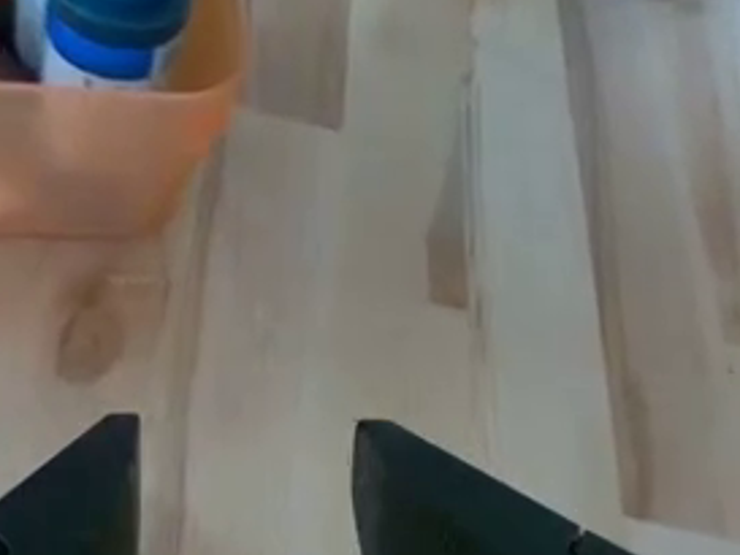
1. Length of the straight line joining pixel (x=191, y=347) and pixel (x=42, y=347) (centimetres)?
4.1 centimeters
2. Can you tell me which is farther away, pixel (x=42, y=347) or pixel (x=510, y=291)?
pixel (x=510, y=291)
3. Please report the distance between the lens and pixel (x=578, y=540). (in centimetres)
7.9 centimeters
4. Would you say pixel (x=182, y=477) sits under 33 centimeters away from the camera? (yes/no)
yes
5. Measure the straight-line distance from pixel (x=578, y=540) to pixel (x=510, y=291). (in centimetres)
21.8 centimeters
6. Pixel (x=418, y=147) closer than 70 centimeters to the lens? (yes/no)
yes
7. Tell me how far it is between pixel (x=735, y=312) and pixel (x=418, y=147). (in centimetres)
11.9 centimeters
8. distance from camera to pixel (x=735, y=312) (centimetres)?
32.4 centimeters
